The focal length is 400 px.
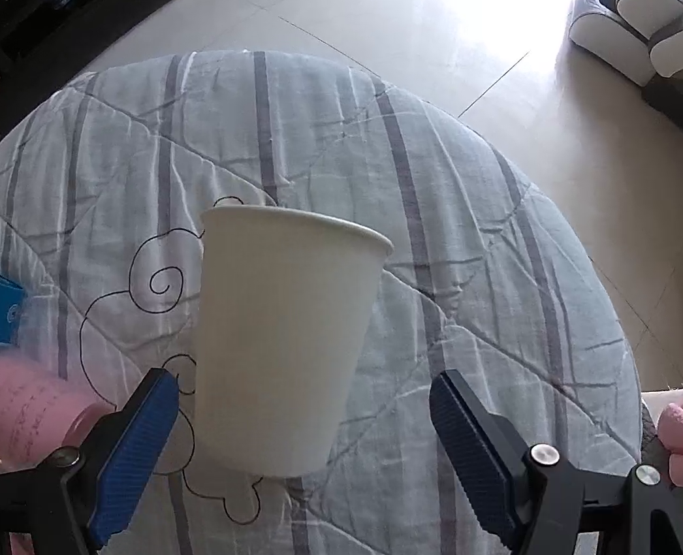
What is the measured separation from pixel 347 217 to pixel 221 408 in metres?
0.107

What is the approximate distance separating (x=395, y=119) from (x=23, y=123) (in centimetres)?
28.1

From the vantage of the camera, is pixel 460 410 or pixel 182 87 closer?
pixel 460 410

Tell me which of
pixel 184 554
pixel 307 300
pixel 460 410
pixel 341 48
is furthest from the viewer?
pixel 341 48

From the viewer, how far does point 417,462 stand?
165 millimetres

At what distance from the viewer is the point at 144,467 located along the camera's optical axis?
8.4 cm

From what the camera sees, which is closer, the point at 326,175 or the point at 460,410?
the point at 460,410

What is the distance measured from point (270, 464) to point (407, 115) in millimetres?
185

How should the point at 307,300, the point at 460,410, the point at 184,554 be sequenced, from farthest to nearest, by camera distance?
the point at 184,554 → the point at 307,300 → the point at 460,410

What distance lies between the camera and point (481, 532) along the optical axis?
154mm

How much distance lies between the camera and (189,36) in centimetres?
114.5

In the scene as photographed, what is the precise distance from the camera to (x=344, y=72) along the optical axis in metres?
0.222

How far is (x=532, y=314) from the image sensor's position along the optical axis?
0.178 metres

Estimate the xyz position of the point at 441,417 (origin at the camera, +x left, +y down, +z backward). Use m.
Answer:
(-0.029, 0.040, -0.108)

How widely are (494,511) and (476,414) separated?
26 mm

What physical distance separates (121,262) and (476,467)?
0.632 feet

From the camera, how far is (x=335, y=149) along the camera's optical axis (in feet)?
0.667

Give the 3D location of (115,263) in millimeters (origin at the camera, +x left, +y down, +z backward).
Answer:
(121, -7, -193)

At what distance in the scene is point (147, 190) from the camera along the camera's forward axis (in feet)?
0.664

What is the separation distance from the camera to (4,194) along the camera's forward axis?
20.9cm

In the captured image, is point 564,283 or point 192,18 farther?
point 192,18

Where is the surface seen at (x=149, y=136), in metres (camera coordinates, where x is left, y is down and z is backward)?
(0.113, -0.085, -0.211)

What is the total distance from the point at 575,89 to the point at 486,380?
1311 millimetres
